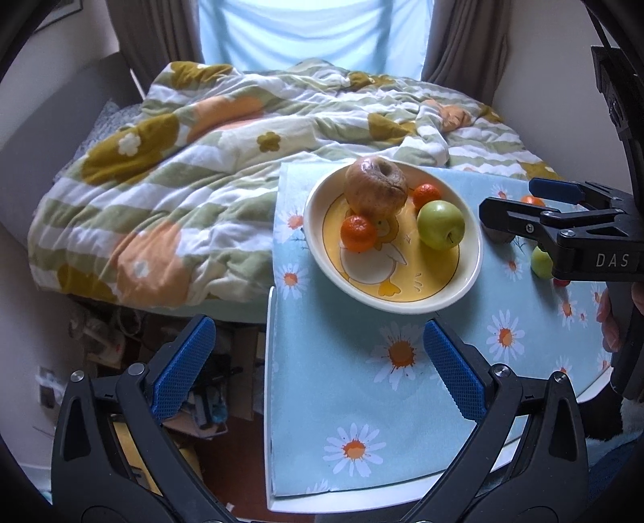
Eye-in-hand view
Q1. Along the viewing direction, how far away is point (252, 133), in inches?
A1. Estimated at 24.5in.

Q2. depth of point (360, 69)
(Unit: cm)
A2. Approximately 119.3cm.

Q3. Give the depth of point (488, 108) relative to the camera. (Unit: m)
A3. Approximately 0.909m.

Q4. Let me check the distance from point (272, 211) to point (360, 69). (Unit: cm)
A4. It's about 126.2cm.

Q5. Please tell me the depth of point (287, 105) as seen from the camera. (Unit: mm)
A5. It's roughly 751mm from the lens.

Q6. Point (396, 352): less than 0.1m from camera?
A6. Nope

